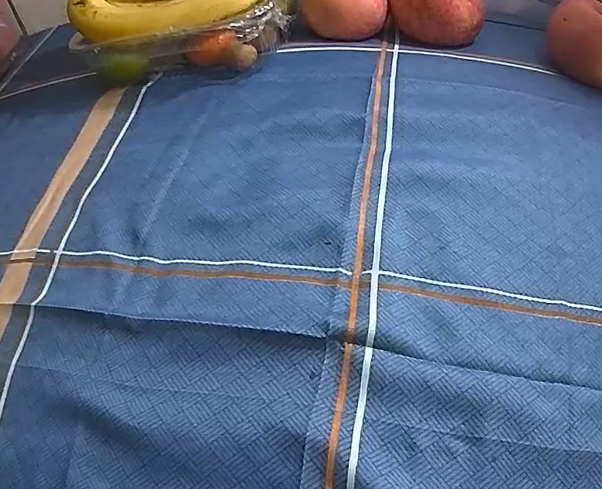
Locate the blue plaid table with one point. (243, 187)
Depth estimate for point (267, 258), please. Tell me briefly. Looking through the camera, point (267, 258) is about 25.6 centimetres away.
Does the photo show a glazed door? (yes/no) no
